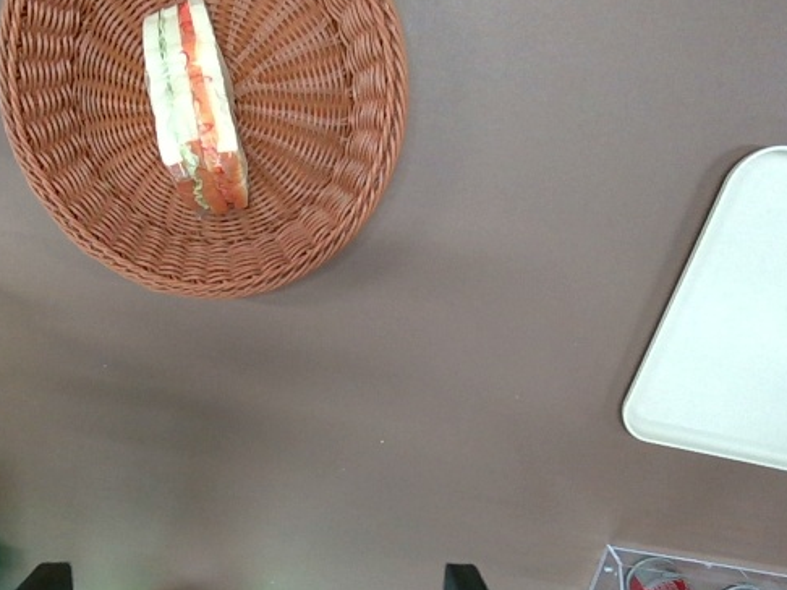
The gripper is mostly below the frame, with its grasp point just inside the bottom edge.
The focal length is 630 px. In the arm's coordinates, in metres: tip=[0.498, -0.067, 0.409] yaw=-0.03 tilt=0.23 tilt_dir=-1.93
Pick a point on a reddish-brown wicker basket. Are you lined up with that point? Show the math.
Reddish-brown wicker basket: at (311, 42)
Spot straight below the gripper: (328, 253)
Error right in the image: about -0.012 m
Error up in the image: about 0.162 m
Image right, in the arm's axes = (cos(yaw), sin(yaw)) = (cos(-0.03), sin(-0.03)) = (1.000, -0.030)
Image up, in the arm's axes = (-sin(yaw), cos(yaw)) = (0.030, 1.000)
Move = error right * image right + error up * image up = -0.012 * (1.000, -0.030) + 0.162 * (0.030, 1.000) = (-0.007, 0.162) m
Target = tip + move = (0.498, -0.067) + (-0.007, 0.162) = (0.491, 0.095) m
Distance to move = sqrt((-0.007)^2 + 0.162^2) = 0.162 m
Lined up (within 0.02 m)? 0.162 >= 0.02, so no
